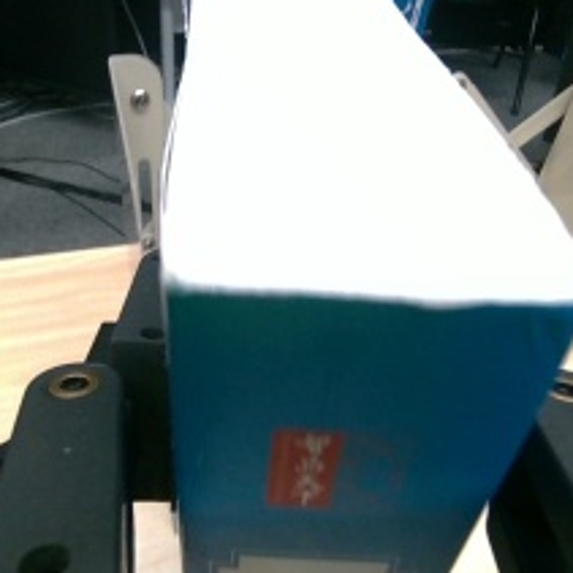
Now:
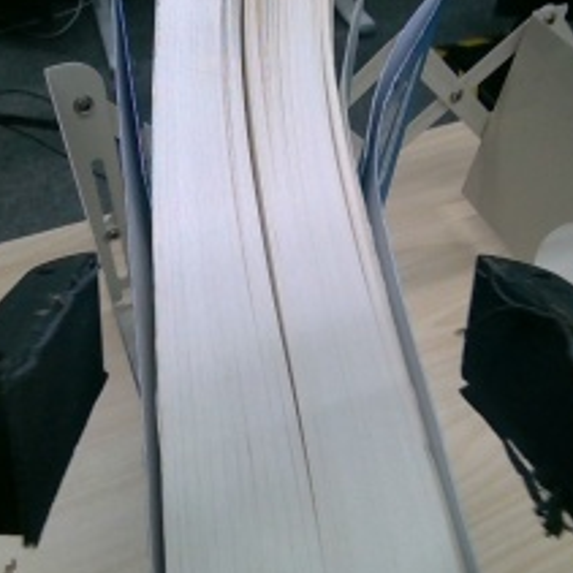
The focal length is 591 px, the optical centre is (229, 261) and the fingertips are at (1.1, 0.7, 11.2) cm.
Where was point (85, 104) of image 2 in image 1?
[143, 99]
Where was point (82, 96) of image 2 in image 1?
[141, 91]
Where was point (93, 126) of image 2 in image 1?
[148, 124]
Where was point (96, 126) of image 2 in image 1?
[150, 124]
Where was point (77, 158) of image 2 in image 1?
[124, 151]
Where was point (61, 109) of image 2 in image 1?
[121, 104]
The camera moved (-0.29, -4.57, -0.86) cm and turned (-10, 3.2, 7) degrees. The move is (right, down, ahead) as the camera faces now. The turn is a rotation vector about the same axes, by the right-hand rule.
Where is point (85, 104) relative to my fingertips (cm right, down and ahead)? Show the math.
Same point in image 1: (143, 99)
Lens distortion: small
Corrected for the turn = (143, 99) rotated by (10, -3.2, -7) degrees = (75, -6)
Disparity in y = -6 - 104 = -110 px
Pixels from centre = -6 - 261 = -267 px
Depth = (focal length × move down - pixels from centre × move ahead) / disparity = (591 × (-4.57) - (-267) × (-0.86)) / (-110) = (-2700.87 - 229.62) / (-110) = -2930.49 / (-110) = 26.6 cm
Right of the camera = (x - centre x) × depth / focal length = (85 - 229) × 26.6 / 591 = -6.5 cm
Down from the camera = (y - centre y) × depth / focal length = (104 - 261) × 26.6 / 591 = -7.1 cm
Offset = (right, down, depth) - fingertips = (-6.5, -7.1, 26.6) - (1.1, 0.7, 11.2) = (-7.6, -7.8, 15.4) cm
Would closing now pinch that exact spot? no
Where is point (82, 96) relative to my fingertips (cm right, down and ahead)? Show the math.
Same point in image 1: (141, 91)
Lens distortion: small
Corrected for the turn = (141, 91) rotated by (10, -3.2, -7) degrees = (71, -15)
Disparity in y = -15 - 96 = -111 px
Pixels from centre = -15 - 261 = -276 px
Depth = (focal length × move down - pixels from centre × move ahead) / disparity = (591 × (-4.57) - (-276) × (-0.86)) / (-111) = (-2700.87 - 237.36) / (-111) = -2938.23 / (-111) = 26.5 cm
Right of the camera = (x - centre x) × depth / focal length = (82 - 229) × 26.5 / 591 = -6.6 cm
Down from the camera = (y - centre y) × depth / focal length = (96 - 261) × 26.5 / 591 = -7.4 cm
Offset = (right, down, depth) - fingertips = (-6.6, -7.4, 26.5) - (1.1, 0.7, 11.2) = (-7.7, -8.1, 15.3) cm
Would closing now pinch that exact spot? no
